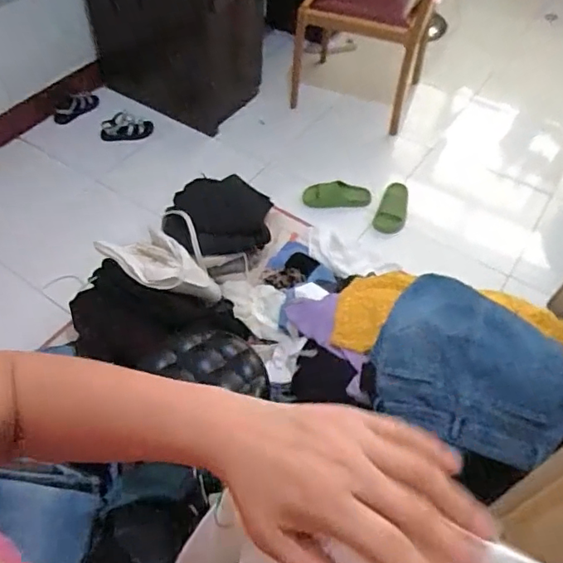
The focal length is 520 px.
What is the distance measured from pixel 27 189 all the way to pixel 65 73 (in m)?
0.64

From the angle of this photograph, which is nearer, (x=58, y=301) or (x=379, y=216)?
(x=58, y=301)

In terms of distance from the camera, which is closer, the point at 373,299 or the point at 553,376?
the point at 553,376

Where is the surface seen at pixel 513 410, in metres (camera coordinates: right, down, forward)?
(0.475, 0.263, 1.123)

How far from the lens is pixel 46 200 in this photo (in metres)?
1.93

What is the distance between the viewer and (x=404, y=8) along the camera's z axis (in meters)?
1.99

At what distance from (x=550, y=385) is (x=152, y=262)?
102.3cm

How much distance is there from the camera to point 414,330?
121.7 cm

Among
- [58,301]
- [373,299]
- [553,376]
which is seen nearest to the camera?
[553,376]

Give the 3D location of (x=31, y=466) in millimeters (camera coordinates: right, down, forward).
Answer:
(-542, 400, 1112)

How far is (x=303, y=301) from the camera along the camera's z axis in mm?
1493

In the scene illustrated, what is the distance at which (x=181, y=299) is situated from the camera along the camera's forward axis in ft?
4.86

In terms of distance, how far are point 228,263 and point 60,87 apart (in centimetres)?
128.2

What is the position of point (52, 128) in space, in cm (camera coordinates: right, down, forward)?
(-92.0, -61.7, 202.6)

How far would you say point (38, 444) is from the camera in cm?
36.6

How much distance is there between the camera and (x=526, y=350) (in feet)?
3.71

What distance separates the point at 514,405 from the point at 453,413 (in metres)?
0.12

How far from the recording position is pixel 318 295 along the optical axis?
1.49m

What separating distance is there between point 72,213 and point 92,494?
1.14 metres

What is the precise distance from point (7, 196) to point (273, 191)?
1027mm

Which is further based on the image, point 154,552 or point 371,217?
point 371,217

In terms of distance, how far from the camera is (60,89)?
7.260ft

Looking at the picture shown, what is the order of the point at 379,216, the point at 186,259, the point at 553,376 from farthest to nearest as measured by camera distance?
the point at 379,216 > the point at 186,259 > the point at 553,376
